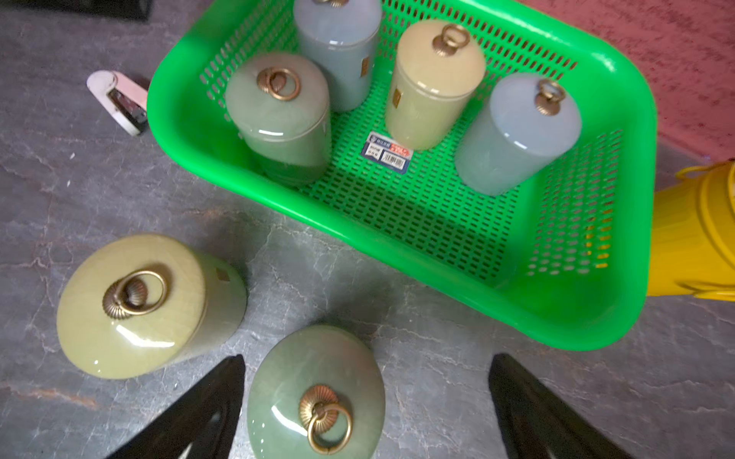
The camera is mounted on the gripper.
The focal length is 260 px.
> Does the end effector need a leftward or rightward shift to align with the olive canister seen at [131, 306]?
left
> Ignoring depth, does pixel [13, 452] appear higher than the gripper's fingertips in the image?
no
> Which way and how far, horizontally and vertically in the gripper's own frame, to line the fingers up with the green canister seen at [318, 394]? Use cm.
left 2.5 centimeters and down 5.3 centimeters
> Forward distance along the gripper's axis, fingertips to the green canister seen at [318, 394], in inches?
around 1.0 inches
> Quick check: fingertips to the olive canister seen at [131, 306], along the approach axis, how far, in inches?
around 1.8 inches
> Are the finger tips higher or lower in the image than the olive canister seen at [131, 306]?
lower
